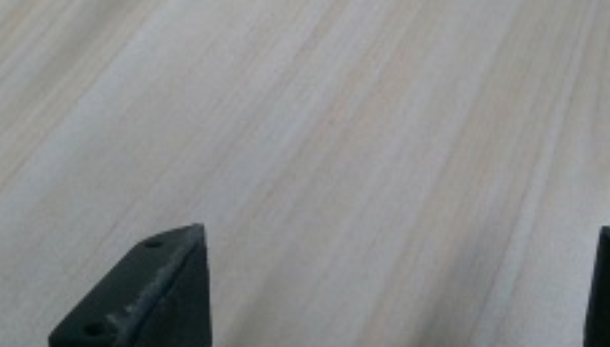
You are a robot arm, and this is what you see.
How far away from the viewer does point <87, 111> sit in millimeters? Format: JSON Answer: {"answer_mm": 142}
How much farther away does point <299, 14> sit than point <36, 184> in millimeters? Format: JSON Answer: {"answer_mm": 26}
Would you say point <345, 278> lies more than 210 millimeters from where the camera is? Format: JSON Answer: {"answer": false}
